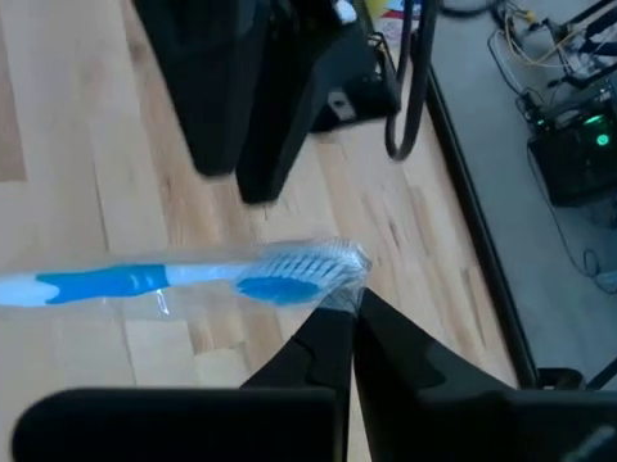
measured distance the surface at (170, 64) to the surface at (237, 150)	3.2cm
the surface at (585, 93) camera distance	285.3cm
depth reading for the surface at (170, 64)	11.6cm
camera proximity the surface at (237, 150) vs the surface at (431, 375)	the surface at (431, 375)
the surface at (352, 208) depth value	45.5cm
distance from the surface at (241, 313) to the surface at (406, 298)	20.2cm
